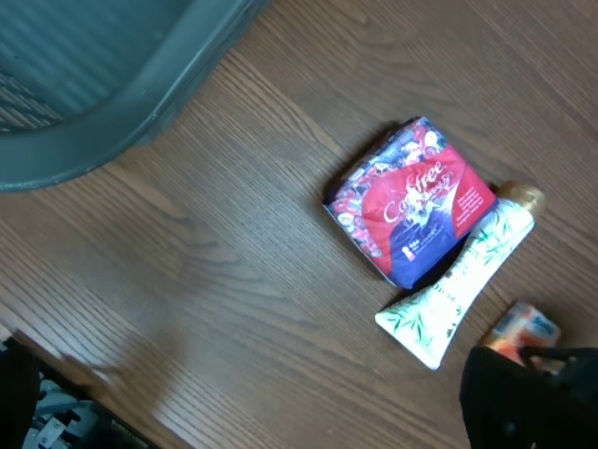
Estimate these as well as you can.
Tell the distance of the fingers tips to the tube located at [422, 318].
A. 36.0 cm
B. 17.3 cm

A

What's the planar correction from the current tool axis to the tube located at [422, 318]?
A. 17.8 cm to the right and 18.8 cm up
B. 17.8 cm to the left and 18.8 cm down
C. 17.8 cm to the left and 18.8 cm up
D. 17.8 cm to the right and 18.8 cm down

D

